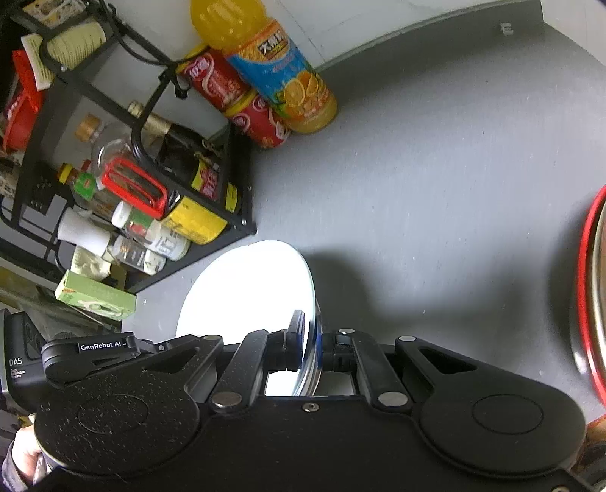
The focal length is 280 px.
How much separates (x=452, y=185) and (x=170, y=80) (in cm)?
36.4

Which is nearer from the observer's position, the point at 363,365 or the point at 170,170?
the point at 363,365

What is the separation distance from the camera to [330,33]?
12.21 inches

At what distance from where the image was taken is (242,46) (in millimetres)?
247

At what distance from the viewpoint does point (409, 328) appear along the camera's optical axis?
0.216 m

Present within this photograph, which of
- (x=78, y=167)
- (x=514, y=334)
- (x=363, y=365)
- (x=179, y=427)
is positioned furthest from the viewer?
(x=78, y=167)

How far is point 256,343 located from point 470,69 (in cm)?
40.0

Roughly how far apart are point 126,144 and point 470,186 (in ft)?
1.168

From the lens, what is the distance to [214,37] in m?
0.235

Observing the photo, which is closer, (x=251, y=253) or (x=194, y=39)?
(x=251, y=253)

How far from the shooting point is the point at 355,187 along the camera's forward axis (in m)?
0.300

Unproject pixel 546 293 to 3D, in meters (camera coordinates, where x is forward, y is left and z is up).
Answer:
(0.160, -0.185, -0.033)

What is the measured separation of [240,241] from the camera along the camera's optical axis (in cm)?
37.0

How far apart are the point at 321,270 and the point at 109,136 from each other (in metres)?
0.282

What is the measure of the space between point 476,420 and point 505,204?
0.739ft

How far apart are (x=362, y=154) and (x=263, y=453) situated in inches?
12.53

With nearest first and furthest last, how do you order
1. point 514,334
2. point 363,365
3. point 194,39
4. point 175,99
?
point 363,365, point 514,334, point 194,39, point 175,99

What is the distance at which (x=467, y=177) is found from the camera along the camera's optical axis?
0.762ft

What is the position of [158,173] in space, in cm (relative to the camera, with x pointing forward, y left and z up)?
(24.7, 15.2, 7.9)

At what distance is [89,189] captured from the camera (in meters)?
0.327

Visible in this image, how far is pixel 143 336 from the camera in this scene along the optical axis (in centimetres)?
43.5

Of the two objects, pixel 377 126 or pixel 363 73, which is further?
pixel 363 73

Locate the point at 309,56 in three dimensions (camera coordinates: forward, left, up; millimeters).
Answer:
(343, 0, 288)
